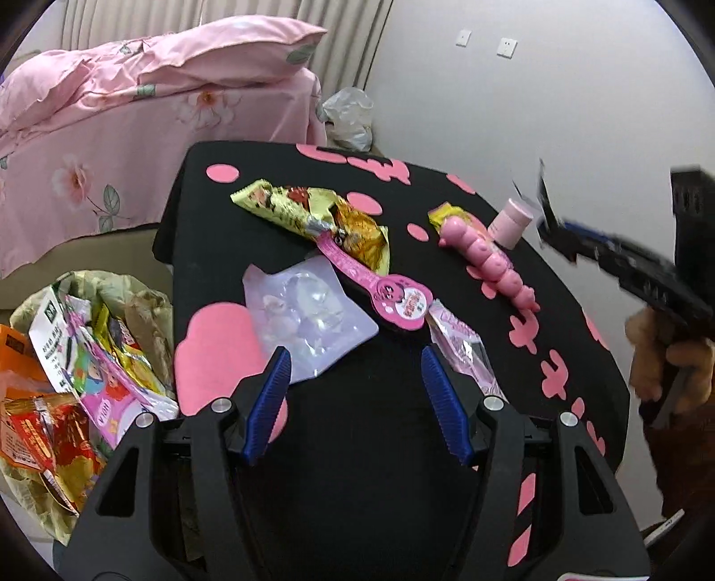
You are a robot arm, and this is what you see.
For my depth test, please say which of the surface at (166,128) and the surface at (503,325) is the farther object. Farther: the surface at (166,128)
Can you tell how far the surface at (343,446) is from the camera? It's roughly 12.6 cm from the lens.
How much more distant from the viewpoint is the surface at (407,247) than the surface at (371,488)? 16.2 cm more distance.
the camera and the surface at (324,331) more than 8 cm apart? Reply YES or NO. YES
